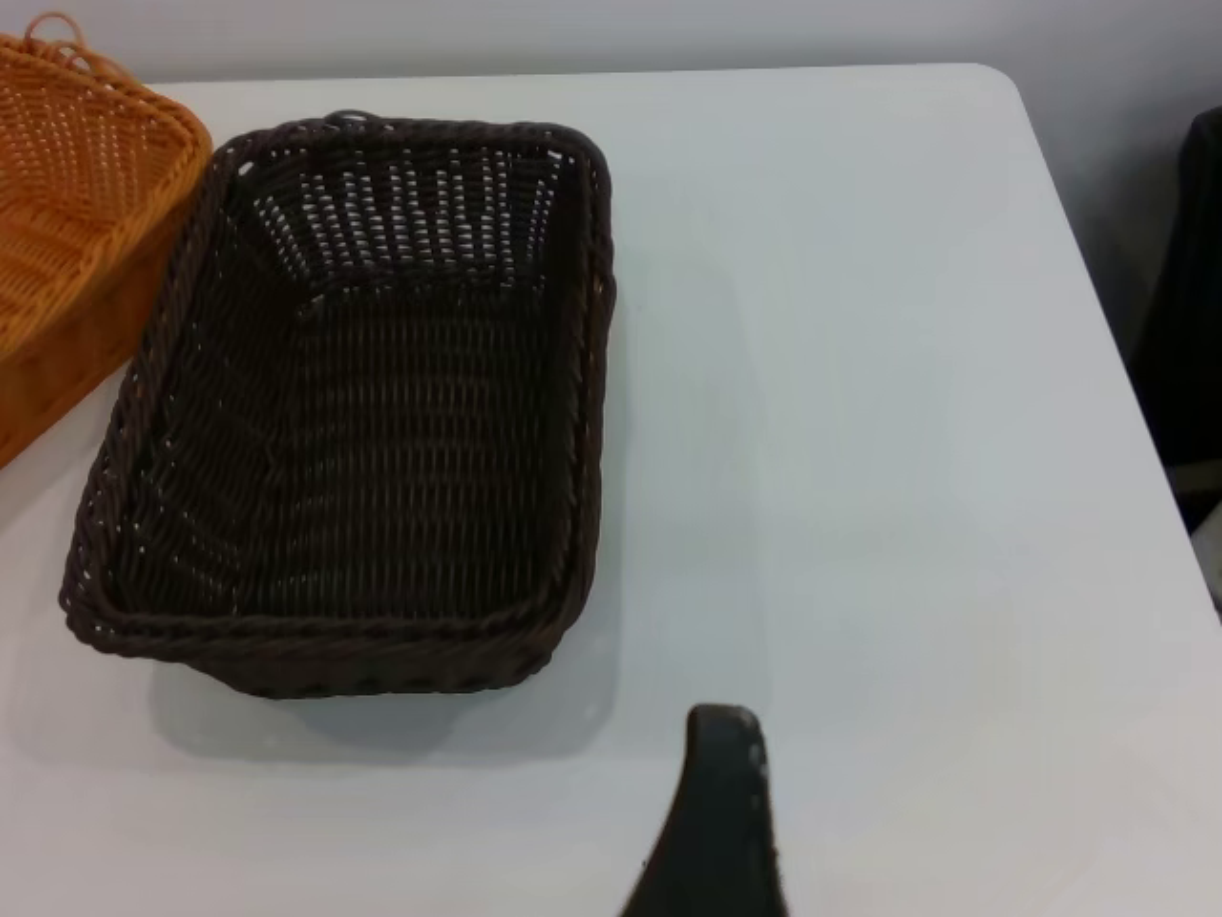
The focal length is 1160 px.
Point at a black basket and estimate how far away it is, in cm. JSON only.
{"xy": [365, 423], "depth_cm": 59.1}
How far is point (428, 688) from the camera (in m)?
0.490
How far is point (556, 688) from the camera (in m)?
0.506
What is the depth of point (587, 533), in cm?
43.9
